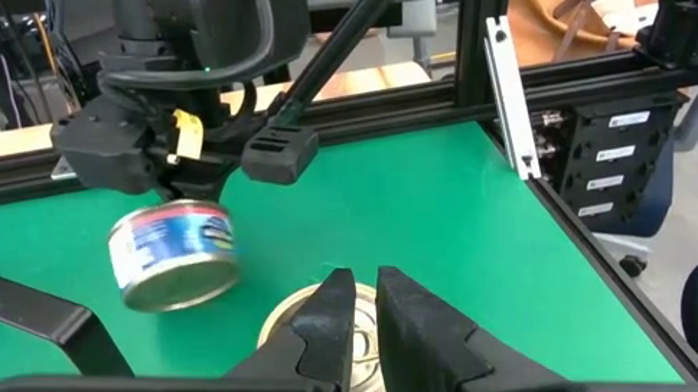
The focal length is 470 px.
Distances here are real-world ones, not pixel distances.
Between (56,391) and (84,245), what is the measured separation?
0.421 m

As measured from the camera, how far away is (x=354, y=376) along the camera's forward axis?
0.236m

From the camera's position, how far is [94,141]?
239 millimetres

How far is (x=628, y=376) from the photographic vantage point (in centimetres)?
27.1

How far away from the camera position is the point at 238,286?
347 mm

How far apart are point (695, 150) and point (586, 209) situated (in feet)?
4.276

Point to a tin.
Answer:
[172,254]

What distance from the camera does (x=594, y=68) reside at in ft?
1.723

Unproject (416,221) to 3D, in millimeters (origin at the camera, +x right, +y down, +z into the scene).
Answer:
(54, 21, 385)

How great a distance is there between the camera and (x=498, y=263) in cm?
34.4

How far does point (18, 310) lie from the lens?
0.112m

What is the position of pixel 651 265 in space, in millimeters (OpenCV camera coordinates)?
(768, 179, 1220)

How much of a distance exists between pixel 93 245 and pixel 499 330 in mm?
336

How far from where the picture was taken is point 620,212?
0.601 metres

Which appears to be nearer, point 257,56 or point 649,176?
point 257,56

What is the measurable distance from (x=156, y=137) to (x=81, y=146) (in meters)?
0.038

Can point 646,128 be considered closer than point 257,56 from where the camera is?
No

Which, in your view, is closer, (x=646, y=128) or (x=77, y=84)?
(x=77, y=84)
